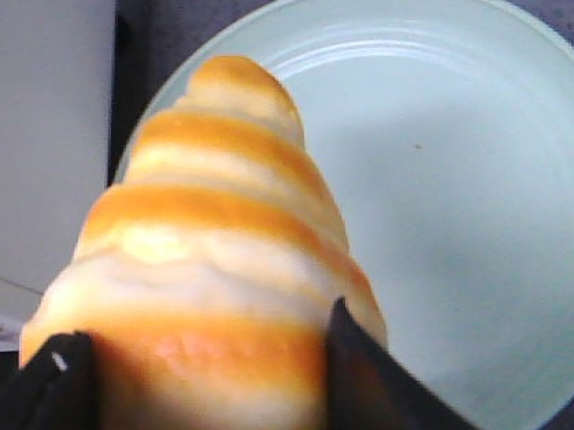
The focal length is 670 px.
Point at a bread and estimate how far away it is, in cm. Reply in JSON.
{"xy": [211, 266], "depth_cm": 10.1}
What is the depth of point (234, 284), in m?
0.100
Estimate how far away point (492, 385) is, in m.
0.220
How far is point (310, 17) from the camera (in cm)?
28.7
